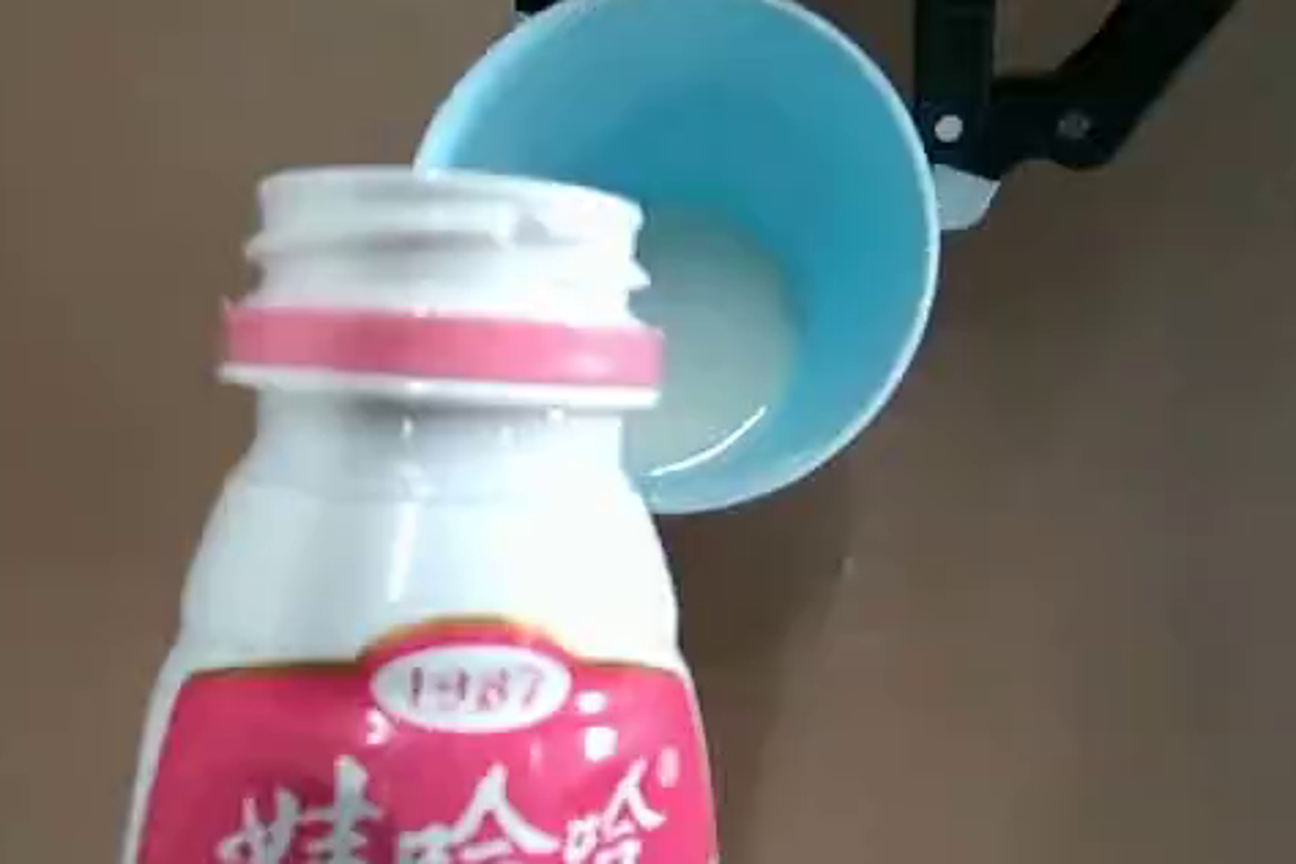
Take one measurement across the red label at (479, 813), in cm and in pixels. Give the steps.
Real size ≈ 4.7 cm
Endpoints: (149, 813), (712, 813)
Size in the image = 712 - 149 = 563 px
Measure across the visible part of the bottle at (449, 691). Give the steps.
Real size ≈ 4.5 cm
Endpoints: (157, 691), (690, 691)
Size in the image = 690 - 157 = 533 px
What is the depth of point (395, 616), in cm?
8.1
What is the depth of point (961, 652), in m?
0.226
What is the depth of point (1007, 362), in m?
0.224
